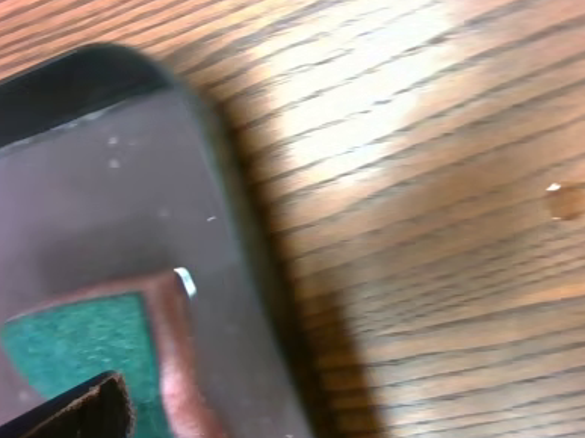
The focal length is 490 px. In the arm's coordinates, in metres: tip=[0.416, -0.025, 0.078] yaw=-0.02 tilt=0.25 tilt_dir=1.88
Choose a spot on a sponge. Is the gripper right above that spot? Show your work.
Sponge: at (80, 349)
Spot straight below the gripper: (383, 273)
Offset right in the picture ≈ -0.097 m
Offset up in the picture ≈ -0.020 m
Picture right, in the arm's axes = (cos(yaw), sin(yaw)) = (cos(-0.02), sin(-0.02)) = (1.000, -0.020)
Picture up, in the arm's axes = (-sin(yaw), cos(yaw)) = (0.020, 1.000)
Move = offset right × picture right + offset up × picture up = -0.097 × (1.000, -0.020) + (-0.020) × (0.020, 1.000) = (-0.097, -0.018) m
Goal = tip + move = (0.416, -0.025) + (-0.097, -0.018) = (0.319, -0.043) m
Length of the move = √((-0.097)² + (-0.018)²) = 0.099 m
Lined up (within 0.02 m)? 0.099 ≥ 0.02, so no
